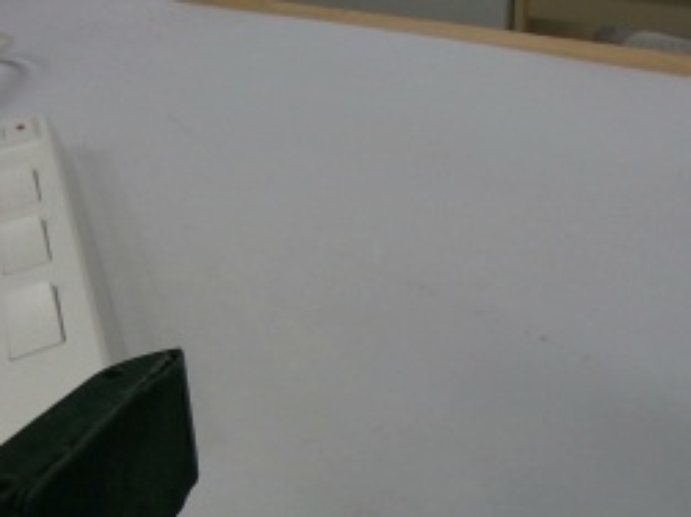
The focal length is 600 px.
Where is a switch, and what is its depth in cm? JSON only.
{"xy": [28, 303], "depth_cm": 17.3}
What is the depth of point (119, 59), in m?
0.406
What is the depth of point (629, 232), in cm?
22.5
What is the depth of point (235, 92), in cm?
34.9
